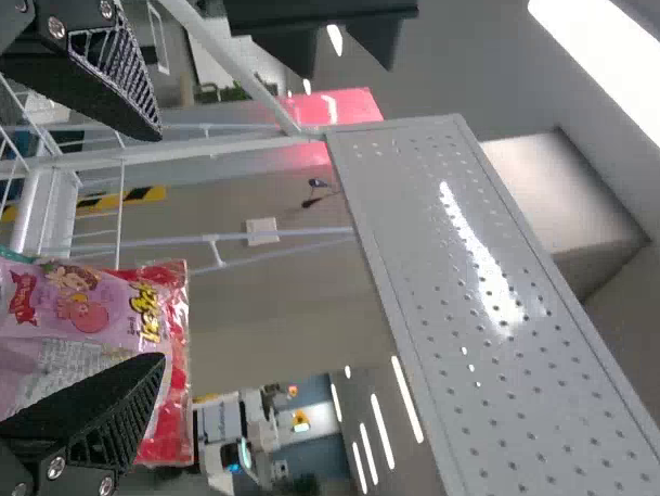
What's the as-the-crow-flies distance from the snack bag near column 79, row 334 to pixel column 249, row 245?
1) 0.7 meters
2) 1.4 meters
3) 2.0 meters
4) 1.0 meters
2) 1.4 meters
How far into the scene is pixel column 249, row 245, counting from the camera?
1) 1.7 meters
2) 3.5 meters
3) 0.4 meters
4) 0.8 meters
1) 1.7 meters
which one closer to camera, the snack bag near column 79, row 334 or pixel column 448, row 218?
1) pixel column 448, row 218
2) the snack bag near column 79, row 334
2) the snack bag near column 79, row 334
